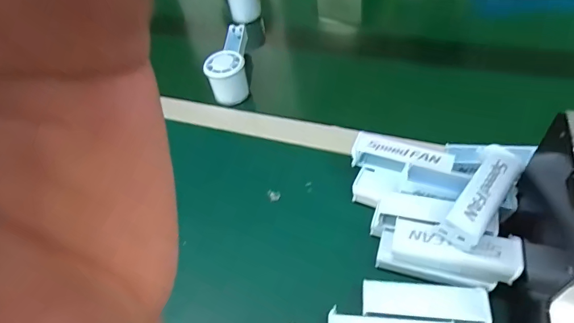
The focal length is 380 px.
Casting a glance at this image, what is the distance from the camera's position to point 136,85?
0.077 m

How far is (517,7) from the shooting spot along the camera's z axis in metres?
0.736

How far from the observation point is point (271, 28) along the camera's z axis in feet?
6.838

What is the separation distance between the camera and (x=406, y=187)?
0.370 meters

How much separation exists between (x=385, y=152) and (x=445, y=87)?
1.424 feet

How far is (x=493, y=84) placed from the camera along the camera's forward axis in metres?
0.738

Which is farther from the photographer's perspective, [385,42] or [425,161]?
[385,42]

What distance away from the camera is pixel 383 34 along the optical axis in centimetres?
125.8

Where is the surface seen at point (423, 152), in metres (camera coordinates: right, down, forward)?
(0.141, -0.009, 0.395)

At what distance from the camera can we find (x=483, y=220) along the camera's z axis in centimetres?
30.9

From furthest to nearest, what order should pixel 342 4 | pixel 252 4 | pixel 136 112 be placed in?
pixel 342 4
pixel 252 4
pixel 136 112

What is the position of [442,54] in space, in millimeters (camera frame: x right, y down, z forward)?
(485, -332, 1189)

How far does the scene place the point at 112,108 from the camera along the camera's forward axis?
0.066m

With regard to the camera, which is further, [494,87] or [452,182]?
[494,87]

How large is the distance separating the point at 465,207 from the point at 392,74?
0.514 metres

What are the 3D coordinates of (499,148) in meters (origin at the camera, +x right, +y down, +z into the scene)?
(0.197, -0.012, 0.352)

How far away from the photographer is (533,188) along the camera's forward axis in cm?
32.8

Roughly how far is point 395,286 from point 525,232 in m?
0.122

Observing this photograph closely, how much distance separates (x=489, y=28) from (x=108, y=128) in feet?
2.839

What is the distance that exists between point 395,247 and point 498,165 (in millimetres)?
118

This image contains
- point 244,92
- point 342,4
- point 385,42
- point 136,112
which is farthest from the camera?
point 385,42

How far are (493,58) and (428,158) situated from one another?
0.538 meters

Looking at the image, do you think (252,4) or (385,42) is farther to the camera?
(385,42)
